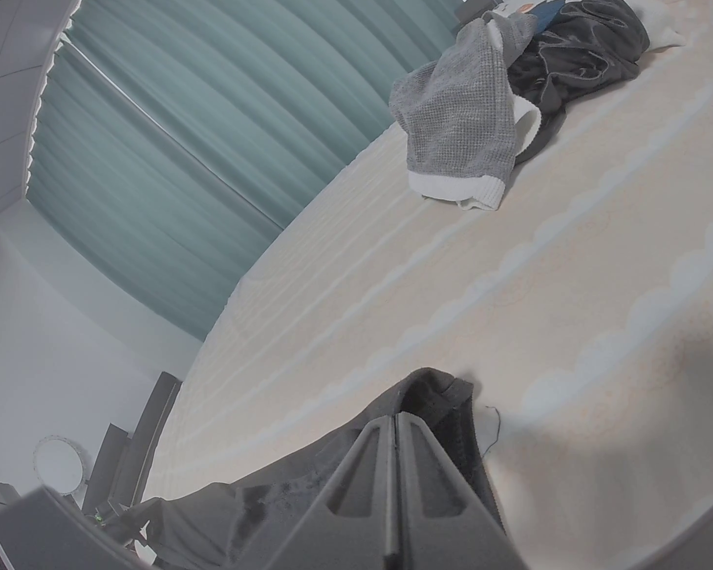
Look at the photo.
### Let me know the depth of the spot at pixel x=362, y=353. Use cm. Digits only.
19.6

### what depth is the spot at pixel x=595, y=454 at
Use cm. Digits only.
5.5

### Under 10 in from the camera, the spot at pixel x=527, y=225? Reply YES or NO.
YES

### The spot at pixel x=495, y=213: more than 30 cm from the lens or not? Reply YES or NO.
NO

